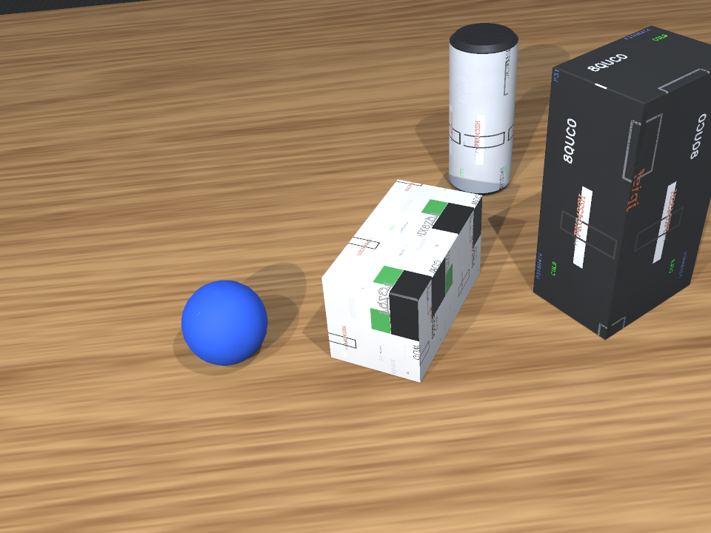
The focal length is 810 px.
**Question:** Tell me whether the box at <624, 178> is closer to the camera than the can at <481, 106>.
(1) No
(2) Yes
**Answer:** 2

**Question:** From where the camera sits, does the ball at <224, 323> lie nearer than pixel <455, 58>?
(1) Yes
(2) No
**Answer:** 1

**Question:** Need to know if pixel <485, 374> is further from the camera than pixel <361, 21>.
(1) Yes
(2) No
**Answer:** 2

**Question:** Can you tell how far pixel <661, 132> is from the camera?
(1) 18 inches
(2) 4 inches
(3) 9 inches
**Answer:** 1

**Question:** How distant is the can at <481, 106> from the box at <624, 178>?
(1) 2 inches
(2) 14 inches
(3) 4 inches
(4) 8 inches
**Answer:** 4

**Question:** How far back from the lens is pixel <454, 78>?
(1) 13 inches
(2) 90 inches
(3) 25 inches
(4) 47 inches
**Answer:** 3

